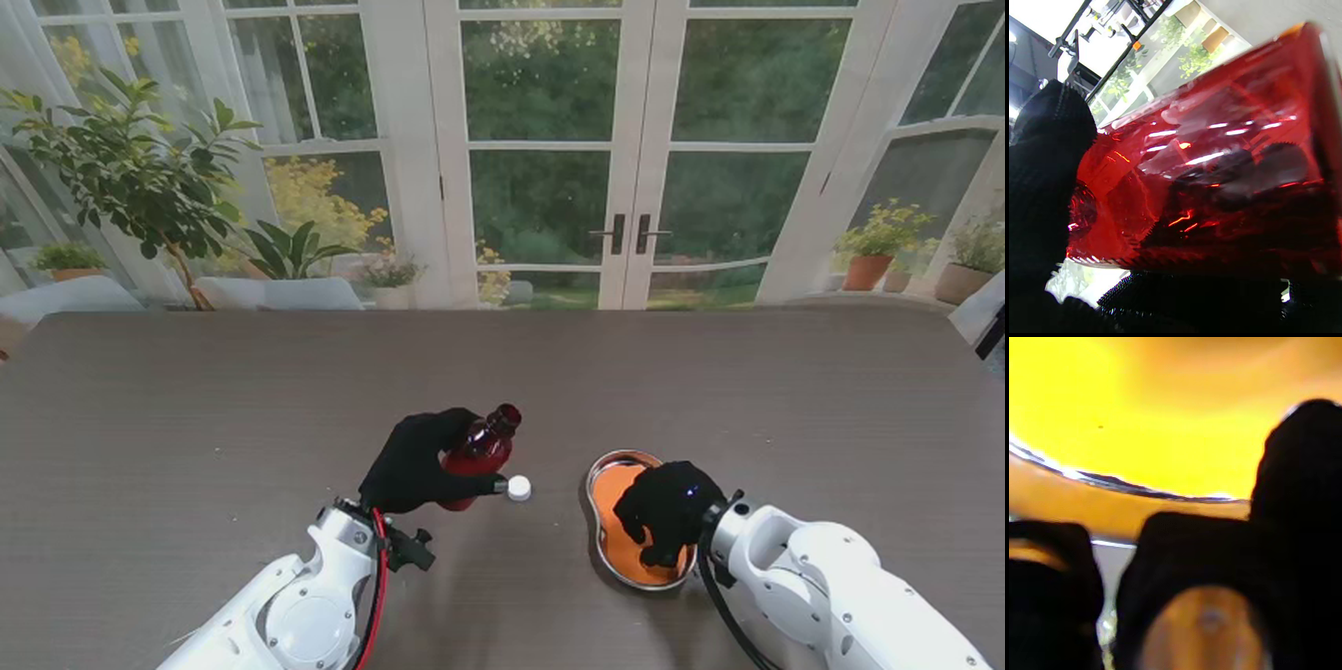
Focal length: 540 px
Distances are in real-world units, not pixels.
the point at 1202,465 to the point at 1259,382 straight line: 5.4 centimetres
the point at 1116,393 to the point at 1236,493 straight line: 7.9 centimetres
the point at 1228,377 to the point at 1090,461 straight line: 6.6 centimetres
the point at 1151,337 distance to camera: 10.8 centimetres
